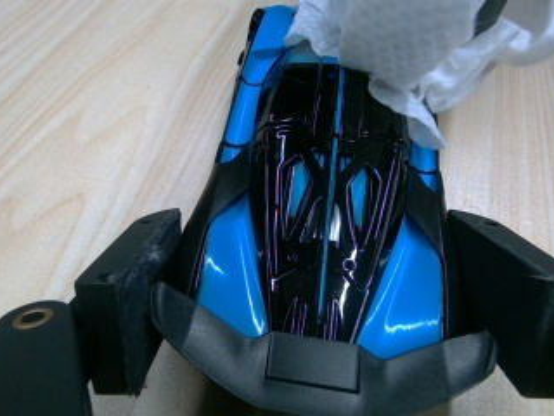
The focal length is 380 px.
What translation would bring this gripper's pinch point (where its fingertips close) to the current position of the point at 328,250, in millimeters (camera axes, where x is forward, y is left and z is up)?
(-39, 0, -1)

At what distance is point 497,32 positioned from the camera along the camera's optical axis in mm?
96

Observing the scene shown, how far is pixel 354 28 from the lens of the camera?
93 mm

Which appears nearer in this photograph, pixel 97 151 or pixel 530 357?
pixel 530 357

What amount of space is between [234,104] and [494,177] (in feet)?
0.311

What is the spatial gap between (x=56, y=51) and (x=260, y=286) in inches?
6.04

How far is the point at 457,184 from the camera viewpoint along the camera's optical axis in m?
0.130

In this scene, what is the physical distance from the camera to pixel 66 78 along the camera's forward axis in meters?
0.154

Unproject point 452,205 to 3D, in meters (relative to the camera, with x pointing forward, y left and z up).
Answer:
(0.126, -0.059, 0.001)

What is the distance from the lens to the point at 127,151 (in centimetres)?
13.6

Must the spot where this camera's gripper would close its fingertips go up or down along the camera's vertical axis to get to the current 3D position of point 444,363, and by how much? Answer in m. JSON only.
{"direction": "down", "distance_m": 0.019}

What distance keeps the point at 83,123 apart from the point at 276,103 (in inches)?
3.50

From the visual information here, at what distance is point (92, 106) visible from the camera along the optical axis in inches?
5.77

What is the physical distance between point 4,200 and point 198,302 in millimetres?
95

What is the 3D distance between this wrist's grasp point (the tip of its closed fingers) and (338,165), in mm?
36

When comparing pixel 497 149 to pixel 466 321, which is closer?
pixel 466 321

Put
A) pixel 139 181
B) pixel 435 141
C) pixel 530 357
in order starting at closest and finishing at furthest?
pixel 530 357, pixel 435 141, pixel 139 181

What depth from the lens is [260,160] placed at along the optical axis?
0.086 meters

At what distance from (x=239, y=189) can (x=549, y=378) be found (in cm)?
6.8

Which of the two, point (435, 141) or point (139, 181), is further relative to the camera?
point (139, 181)

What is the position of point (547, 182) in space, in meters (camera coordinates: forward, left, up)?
(0.131, -0.095, 0.009)

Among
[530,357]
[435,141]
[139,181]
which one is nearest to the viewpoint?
[530,357]

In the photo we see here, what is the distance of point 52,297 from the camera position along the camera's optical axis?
0.357 ft

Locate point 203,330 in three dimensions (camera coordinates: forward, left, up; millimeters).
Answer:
(67, 13, -22)

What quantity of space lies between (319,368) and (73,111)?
136 mm

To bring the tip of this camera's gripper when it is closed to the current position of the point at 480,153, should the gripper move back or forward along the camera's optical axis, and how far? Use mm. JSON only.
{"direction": "forward", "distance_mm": 23}

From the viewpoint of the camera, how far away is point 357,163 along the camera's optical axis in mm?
82
